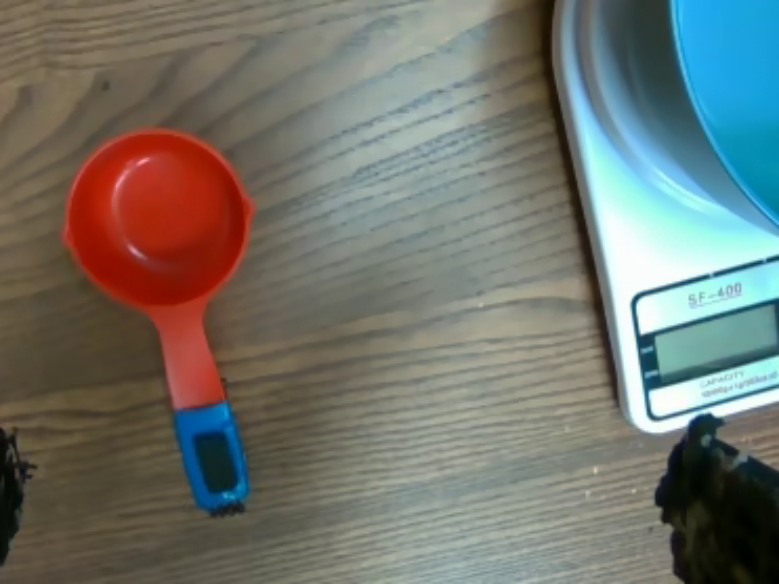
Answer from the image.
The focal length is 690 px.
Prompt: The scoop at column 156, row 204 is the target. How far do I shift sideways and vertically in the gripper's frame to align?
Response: Left by 75 mm, down by 37 mm.

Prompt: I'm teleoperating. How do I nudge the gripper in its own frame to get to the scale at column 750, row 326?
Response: Right by 158 mm, down by 83 mm, forward by 153 mm.

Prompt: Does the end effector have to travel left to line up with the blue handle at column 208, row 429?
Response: Yes.

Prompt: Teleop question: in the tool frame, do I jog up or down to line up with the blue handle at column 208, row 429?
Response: Down.

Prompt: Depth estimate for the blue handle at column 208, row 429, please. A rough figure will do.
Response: About 259 mm.

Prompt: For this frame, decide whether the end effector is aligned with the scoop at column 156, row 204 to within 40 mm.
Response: No.

